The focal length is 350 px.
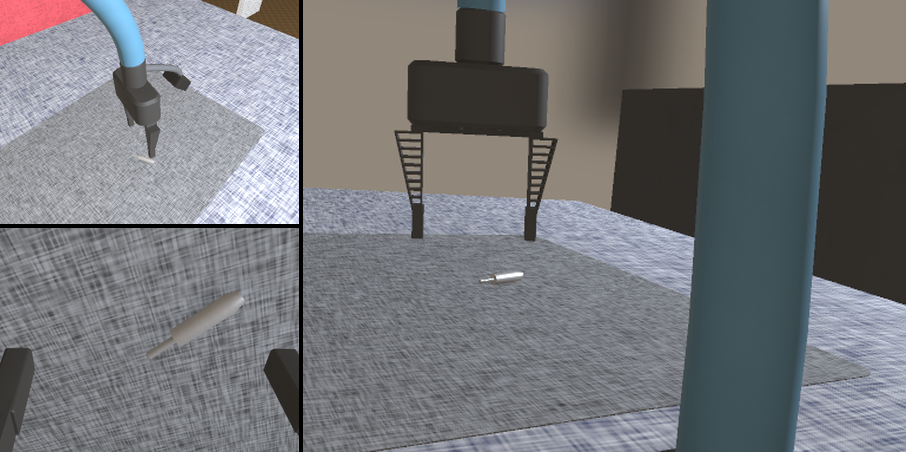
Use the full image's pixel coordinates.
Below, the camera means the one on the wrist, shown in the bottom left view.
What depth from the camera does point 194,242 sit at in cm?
15.7

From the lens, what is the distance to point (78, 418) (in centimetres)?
21.9

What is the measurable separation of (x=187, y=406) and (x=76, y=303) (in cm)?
10.1

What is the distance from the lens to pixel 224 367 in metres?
0.208

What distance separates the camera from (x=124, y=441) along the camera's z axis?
0.239 m

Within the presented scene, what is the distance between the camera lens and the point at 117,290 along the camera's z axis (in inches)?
6.55

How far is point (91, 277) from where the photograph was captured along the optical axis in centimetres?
16.0

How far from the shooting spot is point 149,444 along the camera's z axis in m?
0.245

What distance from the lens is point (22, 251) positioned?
0.483 feet

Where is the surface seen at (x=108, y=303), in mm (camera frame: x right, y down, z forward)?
(-20, -18, 170)

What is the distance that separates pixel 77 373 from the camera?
0.195 metres

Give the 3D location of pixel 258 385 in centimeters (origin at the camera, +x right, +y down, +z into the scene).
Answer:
(6.6, 2.8, 22.1)

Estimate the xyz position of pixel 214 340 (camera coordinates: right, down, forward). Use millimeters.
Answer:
(35, 0, 194)
